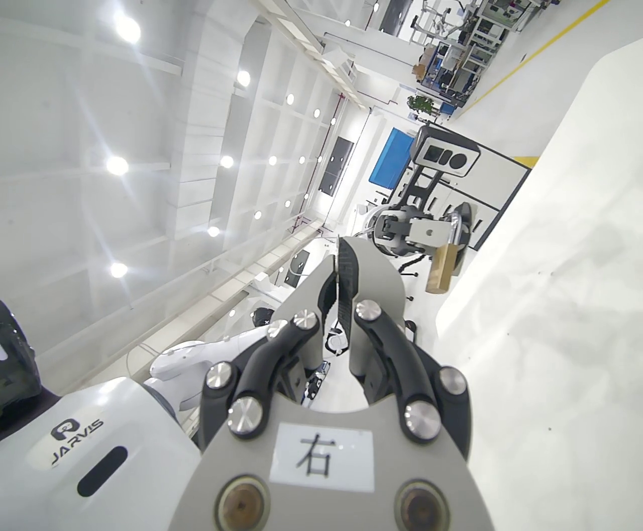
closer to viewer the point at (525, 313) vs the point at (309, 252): the point at (525, 313)
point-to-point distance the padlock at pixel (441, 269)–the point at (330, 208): 21 feet
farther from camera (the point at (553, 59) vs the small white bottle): small white bottle not found
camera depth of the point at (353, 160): 21 feet
